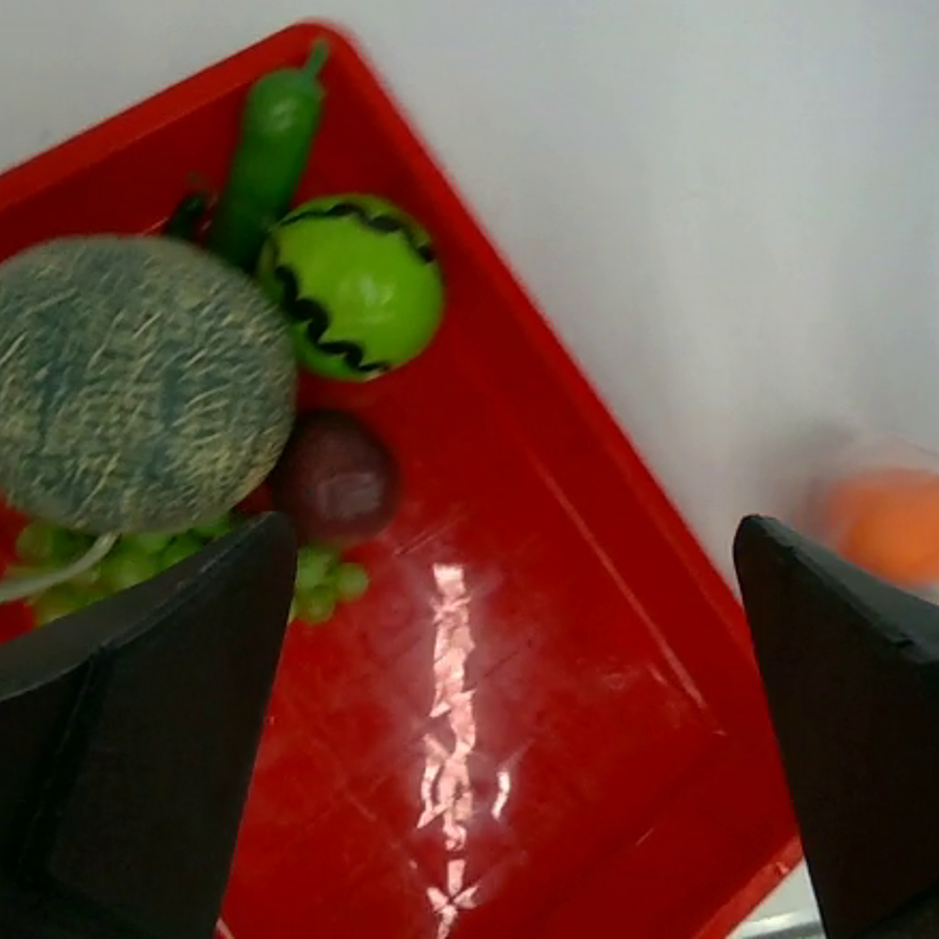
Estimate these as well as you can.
Input: Which side should I shove the cucumber from, right or left, so it slides out of the frame across the closer side edge? Format: JSON
Output: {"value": "right"}
Input: Is the netted melon's center x pixel coordinate greater than the dark purple fruit at (336,473)'s? Format: JSON
Output: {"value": "no"}
Input: If pixels are streamed from the bottom row upward, does the dark purple fruit at (336,473) arrive after the green striped ball? Format: JSON
Output: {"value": "no"}
Input: A robot computes the horizontal offset from the netted melon to the dark purple fruit at (336,473) in image pixels, with x increasing rightward. Is that offset positive or negative? Format: JSON
Output: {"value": "positive"}
